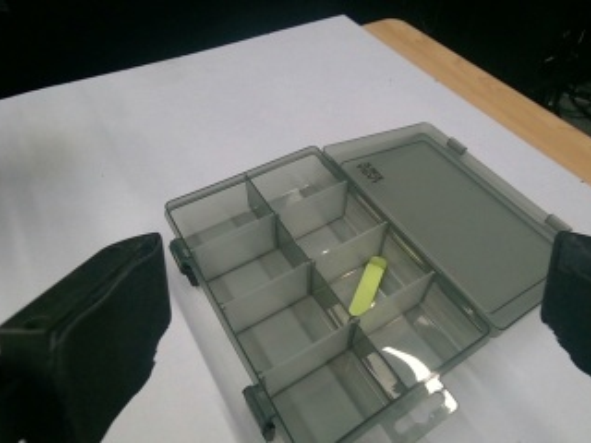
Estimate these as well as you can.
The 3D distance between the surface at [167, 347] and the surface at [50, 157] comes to 24 centimetres.
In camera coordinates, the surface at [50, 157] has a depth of 39 centimetres.
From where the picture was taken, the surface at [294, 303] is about 28 centimetres away.
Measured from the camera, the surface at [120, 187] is 36 centimetres away.
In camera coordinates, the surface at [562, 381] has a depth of 25 centimetres.
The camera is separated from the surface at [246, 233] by 28 centimetres.
